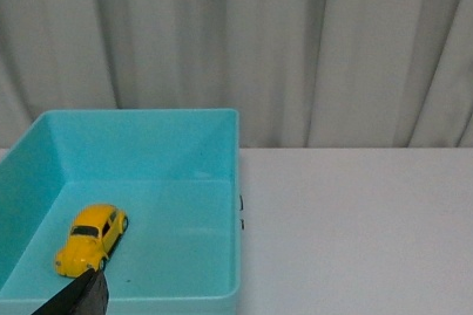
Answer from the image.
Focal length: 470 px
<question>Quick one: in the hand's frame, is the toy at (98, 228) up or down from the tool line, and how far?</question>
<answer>down: 206 millimetres</answer>
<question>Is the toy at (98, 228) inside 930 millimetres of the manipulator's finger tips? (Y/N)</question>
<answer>Y</answer>
